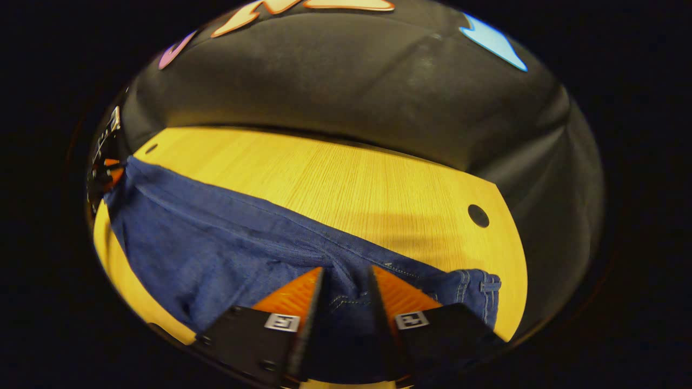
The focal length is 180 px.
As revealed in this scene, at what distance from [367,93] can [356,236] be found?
270 mm

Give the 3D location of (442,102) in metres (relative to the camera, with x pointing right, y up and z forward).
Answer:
(0.179, 0.204, 0.239)

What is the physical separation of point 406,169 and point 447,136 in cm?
12.8

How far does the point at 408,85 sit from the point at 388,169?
0.608 feet

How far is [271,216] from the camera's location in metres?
0.188

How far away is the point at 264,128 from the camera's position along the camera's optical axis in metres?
0.343

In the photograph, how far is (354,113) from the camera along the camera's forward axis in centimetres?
28.9

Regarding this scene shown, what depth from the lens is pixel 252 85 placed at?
0.242 metres

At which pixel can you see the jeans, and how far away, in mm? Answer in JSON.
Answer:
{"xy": [216, 238], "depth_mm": 155}

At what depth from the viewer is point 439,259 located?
19.3 cm

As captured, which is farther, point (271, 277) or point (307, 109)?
point (307, 109)

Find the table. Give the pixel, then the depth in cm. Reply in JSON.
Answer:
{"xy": [351, 183], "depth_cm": 26.4}

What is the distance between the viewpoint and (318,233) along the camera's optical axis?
0.183m

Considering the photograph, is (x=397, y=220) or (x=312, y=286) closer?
(x=312, y=286)

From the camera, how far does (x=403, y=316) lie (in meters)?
0.063

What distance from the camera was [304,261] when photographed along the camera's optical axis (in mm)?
152

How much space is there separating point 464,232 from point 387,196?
5.78 inches

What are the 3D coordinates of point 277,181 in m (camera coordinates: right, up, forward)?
(-0.103, 0.029, 0.241)

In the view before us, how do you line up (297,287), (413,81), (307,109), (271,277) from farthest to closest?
(307,109), (413,81), (271,277), (297,287)
